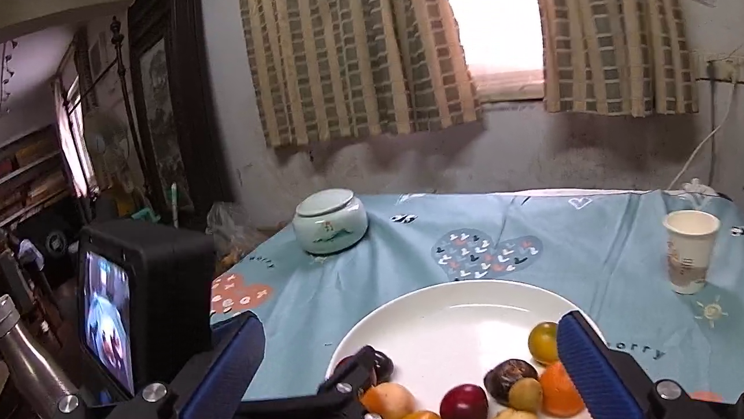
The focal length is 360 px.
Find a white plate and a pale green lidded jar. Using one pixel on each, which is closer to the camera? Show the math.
White plate: pixel (458, 323), depth ≈ 38.2 cm
Pale green lidded jar: pixel (330, 223), depth ≈ 59.2 cm
Compare the depths: 38.2 < 59.2
Closer to the camera: white plate
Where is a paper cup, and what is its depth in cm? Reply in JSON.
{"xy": [689, 251], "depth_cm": 30.7}
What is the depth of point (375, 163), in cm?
131.5
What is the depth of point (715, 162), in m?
0.810
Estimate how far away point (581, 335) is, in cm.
9.0
